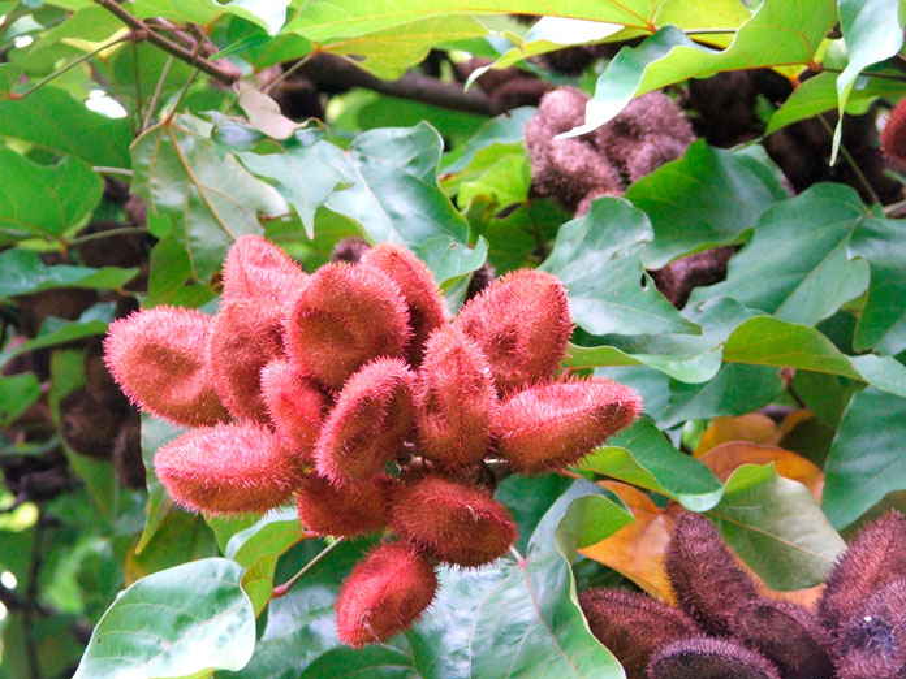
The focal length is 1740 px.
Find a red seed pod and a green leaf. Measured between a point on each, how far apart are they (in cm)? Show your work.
Red seed pod: pixel (561, 422), depth ~ 50.7 cm
Green leaf: pixel (618, 276), depth ~ 61.1 cm
Gap in the image plane ~ 5.8 cm
Depth gap = 61.1 - 50.7 = 10.4 cm
Straight-line distance = sqrt(gap in the image plane**2 + depth gap**2) = sqrt(5.8**2 + 10.4**2) = 11.9 cm
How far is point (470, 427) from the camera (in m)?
0.504
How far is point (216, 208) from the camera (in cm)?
70.3
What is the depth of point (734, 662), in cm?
50.9
